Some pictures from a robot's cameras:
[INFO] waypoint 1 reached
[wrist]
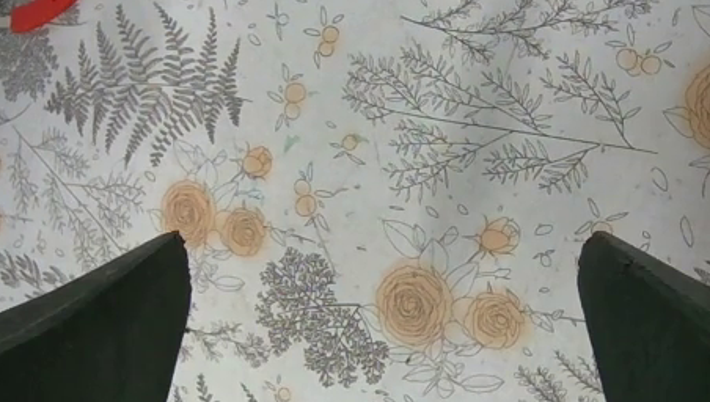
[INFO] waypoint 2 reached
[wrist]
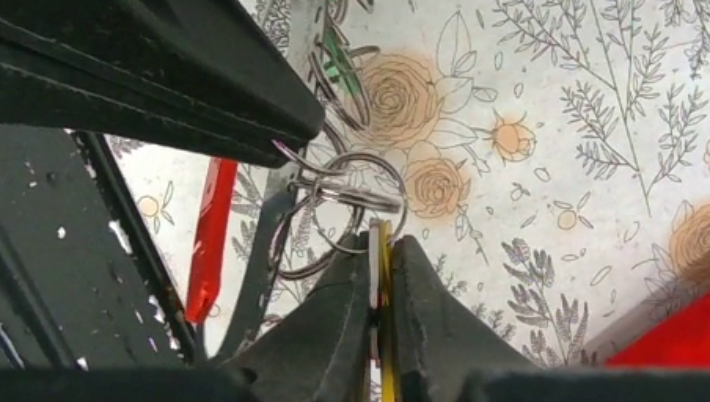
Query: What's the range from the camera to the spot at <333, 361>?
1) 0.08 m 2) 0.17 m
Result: 1
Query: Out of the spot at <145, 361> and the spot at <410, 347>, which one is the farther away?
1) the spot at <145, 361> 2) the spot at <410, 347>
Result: 1
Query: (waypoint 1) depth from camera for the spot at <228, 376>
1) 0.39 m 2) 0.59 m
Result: 1
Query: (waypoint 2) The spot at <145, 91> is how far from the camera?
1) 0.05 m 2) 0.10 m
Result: 2
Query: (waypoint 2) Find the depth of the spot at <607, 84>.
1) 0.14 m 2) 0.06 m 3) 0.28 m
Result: 3
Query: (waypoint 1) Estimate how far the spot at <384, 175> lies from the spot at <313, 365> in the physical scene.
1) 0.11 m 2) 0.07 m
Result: 1
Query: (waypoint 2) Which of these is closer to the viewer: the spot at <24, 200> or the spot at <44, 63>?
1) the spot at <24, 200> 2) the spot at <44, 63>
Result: 2
